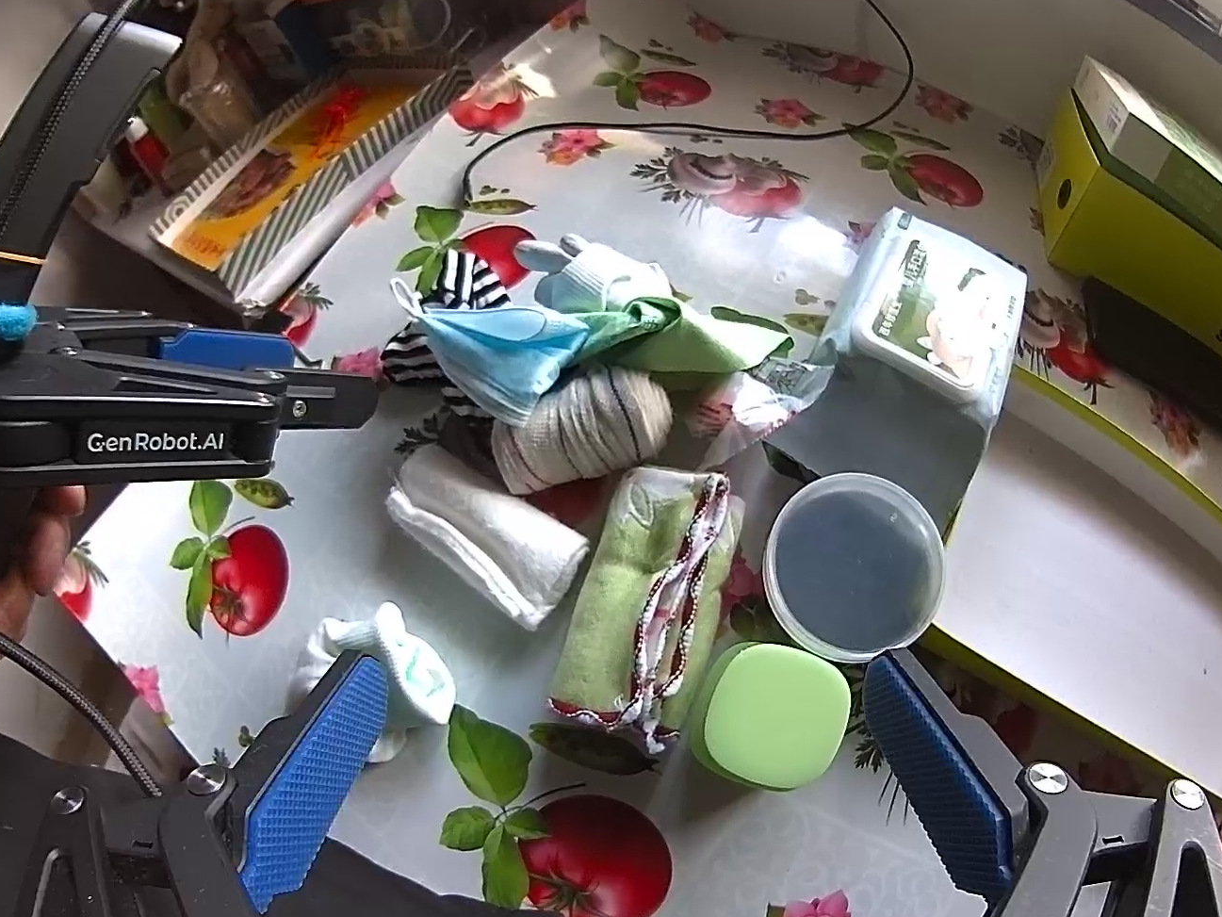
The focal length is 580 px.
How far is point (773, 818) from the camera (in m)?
0.215
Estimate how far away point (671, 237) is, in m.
0.348
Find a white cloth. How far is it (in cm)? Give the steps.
Position in the image: (499, 543)
Edges: (457, 572), (506, 493)
Apparent span = √((506 − 457)² + (572 − 493)²) = 93 px
Real span ≈ 4.3 cm
Distance = focal length × real span / apparent span = 580 × 4.3 / 93 = 26.8 cm
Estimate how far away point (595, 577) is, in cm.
24.0
